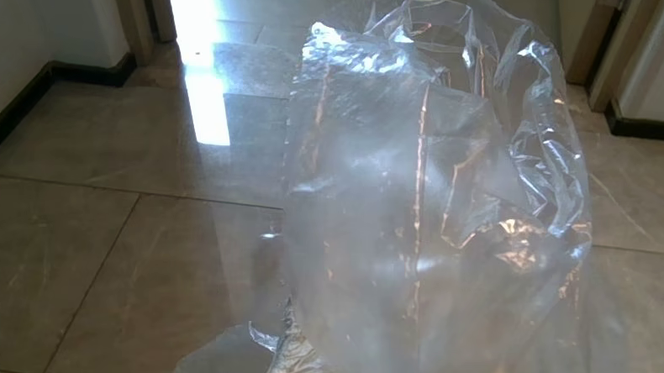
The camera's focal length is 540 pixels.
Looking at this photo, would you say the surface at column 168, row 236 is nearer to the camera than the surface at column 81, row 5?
Yes.
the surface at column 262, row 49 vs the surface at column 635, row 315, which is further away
I'd go with the surface at column 262, row 49.
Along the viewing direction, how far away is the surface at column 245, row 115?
About 4.3 feet from the camera.
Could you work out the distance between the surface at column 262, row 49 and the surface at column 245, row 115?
I get 1.0 feet.
